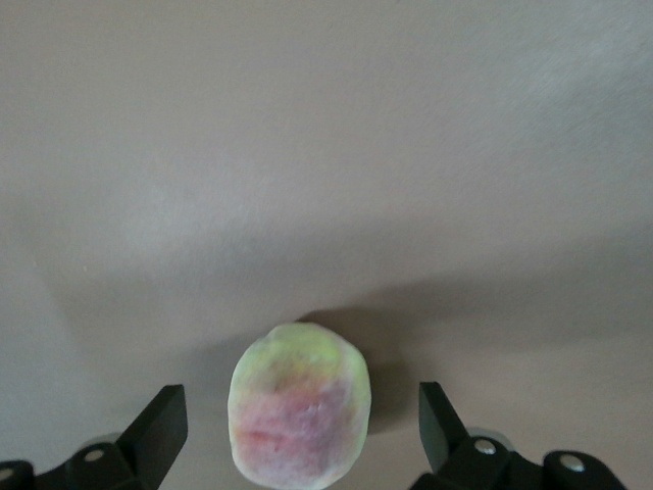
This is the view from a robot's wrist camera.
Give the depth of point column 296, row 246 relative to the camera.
22.2 cm or so.
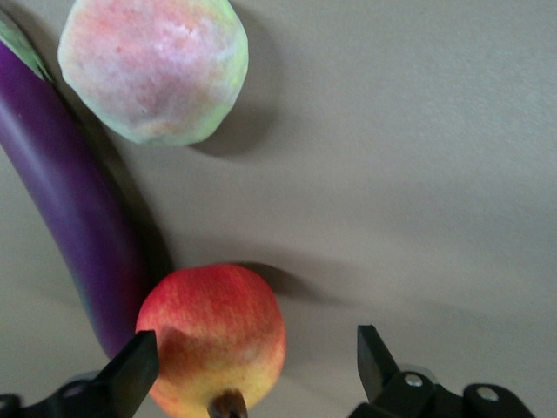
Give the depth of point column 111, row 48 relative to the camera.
12.3 cm or so.
